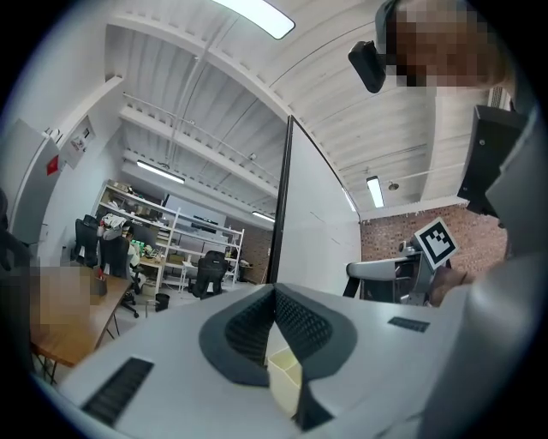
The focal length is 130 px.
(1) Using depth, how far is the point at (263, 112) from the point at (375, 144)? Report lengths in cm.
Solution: About 193.3 cm apart.
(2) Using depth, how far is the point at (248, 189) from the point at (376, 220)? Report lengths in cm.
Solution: About 402.2 cm apart.
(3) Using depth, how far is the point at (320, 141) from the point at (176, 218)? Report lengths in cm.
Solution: About 378.8 cm apart.
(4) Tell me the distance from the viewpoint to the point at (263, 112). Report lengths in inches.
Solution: Approximately 62.7 in.
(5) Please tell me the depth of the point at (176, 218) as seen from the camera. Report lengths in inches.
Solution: It's 117.0 in away.
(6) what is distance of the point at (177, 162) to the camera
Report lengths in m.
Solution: About 2.801 m.
